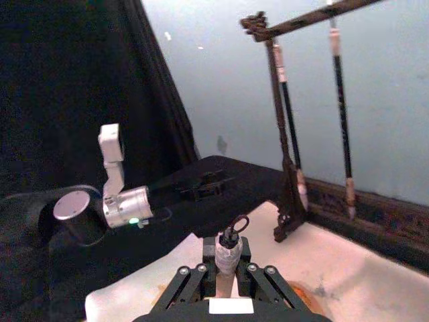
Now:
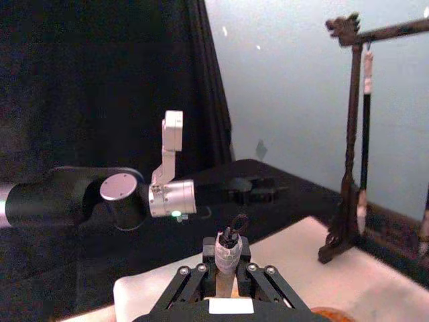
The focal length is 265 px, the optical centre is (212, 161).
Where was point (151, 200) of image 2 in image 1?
[106, 213]
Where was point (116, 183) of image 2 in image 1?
[69, 202]
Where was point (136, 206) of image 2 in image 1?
[94, 221]
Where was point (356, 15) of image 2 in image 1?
[260, 13]
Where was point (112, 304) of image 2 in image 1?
[84, 319]
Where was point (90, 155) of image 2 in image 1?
[52, 178]
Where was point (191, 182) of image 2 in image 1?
[143, 188]
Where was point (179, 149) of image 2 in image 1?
[121, 159]
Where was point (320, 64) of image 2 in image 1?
[255, 57]
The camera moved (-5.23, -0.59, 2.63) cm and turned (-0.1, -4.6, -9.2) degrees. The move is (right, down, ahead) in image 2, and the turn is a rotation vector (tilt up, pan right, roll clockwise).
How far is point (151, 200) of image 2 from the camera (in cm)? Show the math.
Match in image 1: (106, 213)
Lens distortion: small
With the camera's turn undone = (106, 213) rotated by (0.1, 4.6, 9.2) degrees = (123, 196)
Parallax in x = 123 - 151 = -28 px
Pixels from centre = 123 - 212 = -89 px
Depth = (focal length · move right - pixels from centre · move ahead) / parallax = (265 · (-5.23) - (-89) · 2.63) / (-28) = (-1385.95 - (-234.07)) / (-28) = -1151.88 / (-28) = 41.1 cm
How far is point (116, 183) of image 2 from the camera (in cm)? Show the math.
Match in image 1: (69, 202)
Lens distortion: small
With the camera's turn undone = (69, 202) rotated by (0.1, 4.6, 9.2) degrees = (91, 179)
Parallax in x = 91 - 116 = -25 px
Pixels from centre = 91 - 212 = -121 px
Depth = (focal length · move right - pixels from centre · move ahead) / parallax = (265 · (-5.23) - (-121) · 2.63) / (-25) = (-1385.95 - (-318.23)) / (-25) = -1067.72 / (-25) = 42.7 cm
